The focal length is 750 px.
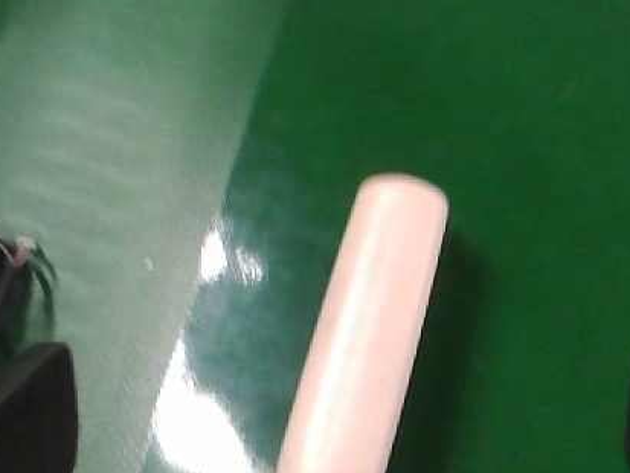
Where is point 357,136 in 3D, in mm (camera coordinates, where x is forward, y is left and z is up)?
(367, -21, 49)

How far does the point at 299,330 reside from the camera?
1.110 feet

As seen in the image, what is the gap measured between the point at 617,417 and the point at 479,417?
0.055m

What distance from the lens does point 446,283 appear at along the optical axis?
336mm

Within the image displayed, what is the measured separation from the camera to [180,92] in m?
0.390

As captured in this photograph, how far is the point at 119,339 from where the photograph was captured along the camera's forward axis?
35.0cm

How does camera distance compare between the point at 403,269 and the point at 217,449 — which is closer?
the point at 403,269

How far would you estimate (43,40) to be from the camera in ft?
1.351

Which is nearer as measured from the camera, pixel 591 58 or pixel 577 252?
pixel 577 252

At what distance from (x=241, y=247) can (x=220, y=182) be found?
0.036m

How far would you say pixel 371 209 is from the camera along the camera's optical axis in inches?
11.47

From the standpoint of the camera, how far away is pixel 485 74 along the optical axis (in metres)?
0.369

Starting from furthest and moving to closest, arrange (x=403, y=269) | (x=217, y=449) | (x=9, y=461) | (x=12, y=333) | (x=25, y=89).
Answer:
(x=25, y=89), (x=12, y=333), (x=217, y=449), (x=403, y=269), (x=9, y=461)

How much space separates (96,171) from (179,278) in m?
0.073

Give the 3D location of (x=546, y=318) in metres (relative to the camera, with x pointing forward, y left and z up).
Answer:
(0.323, -0.100, -0.035)

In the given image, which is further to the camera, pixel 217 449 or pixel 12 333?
pixel 12 333

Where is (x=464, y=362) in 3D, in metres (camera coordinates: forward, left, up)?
(0.323, -0.064, -0.054)

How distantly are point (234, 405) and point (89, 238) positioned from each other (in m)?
0.109

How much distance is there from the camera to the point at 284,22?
0.396 metres

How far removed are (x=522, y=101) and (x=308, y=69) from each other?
10.8 centimetres

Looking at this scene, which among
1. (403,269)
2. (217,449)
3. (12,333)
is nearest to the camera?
(403,269)

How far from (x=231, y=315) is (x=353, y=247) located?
0.083 metres

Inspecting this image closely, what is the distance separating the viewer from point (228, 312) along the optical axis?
13.65 inches
